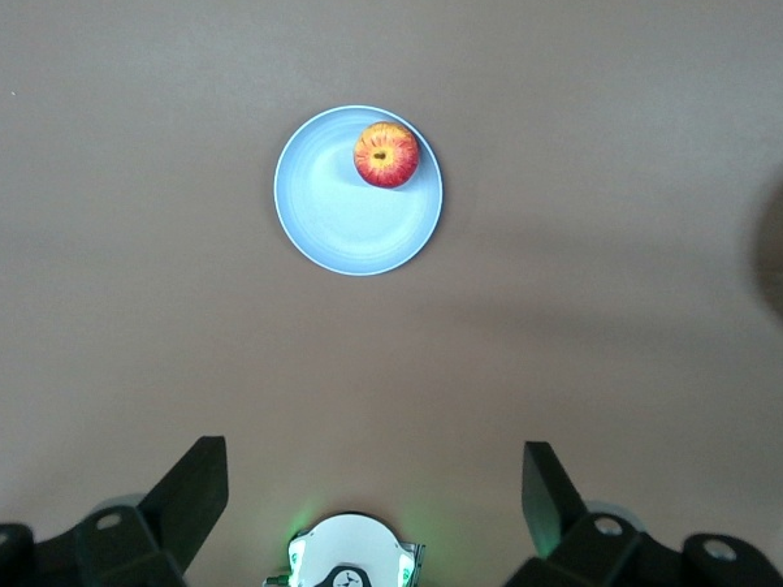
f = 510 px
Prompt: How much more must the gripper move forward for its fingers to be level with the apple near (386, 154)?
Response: around 397 mm

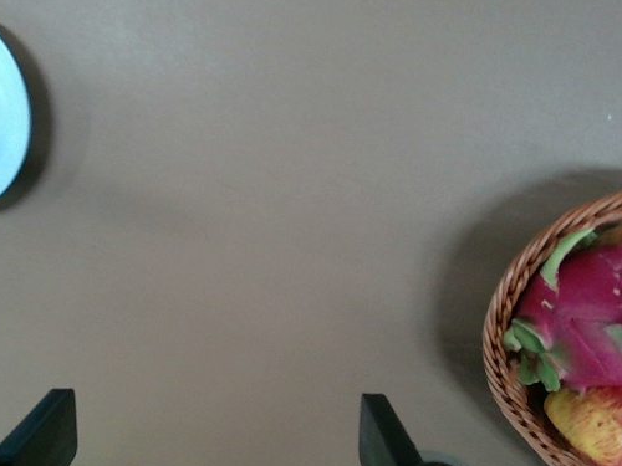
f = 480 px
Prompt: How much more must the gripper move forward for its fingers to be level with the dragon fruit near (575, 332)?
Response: around 157 mm

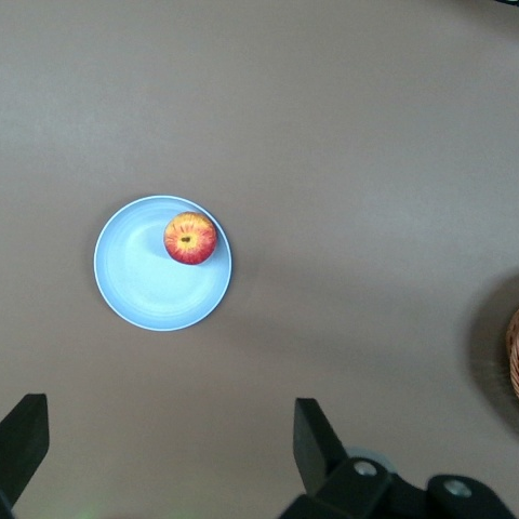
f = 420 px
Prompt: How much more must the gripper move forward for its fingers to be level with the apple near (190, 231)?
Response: around 407 mm

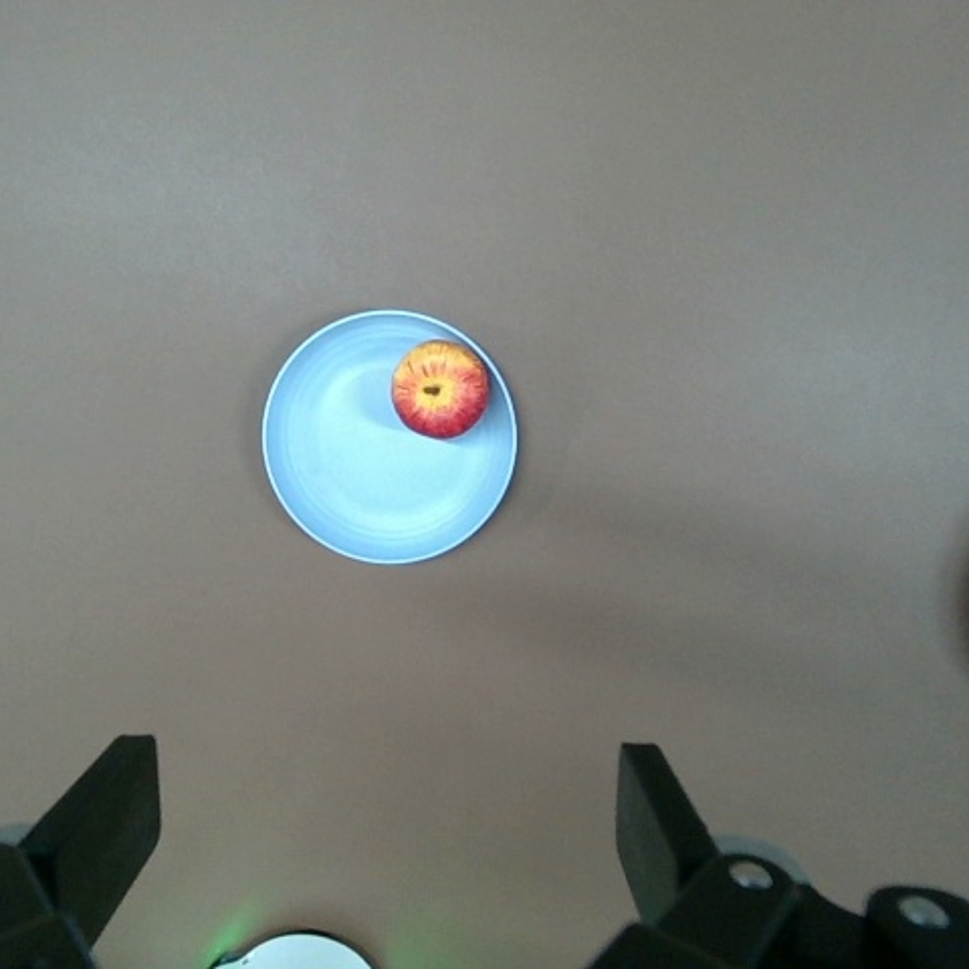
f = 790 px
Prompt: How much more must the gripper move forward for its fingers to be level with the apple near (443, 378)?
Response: around 412 mm

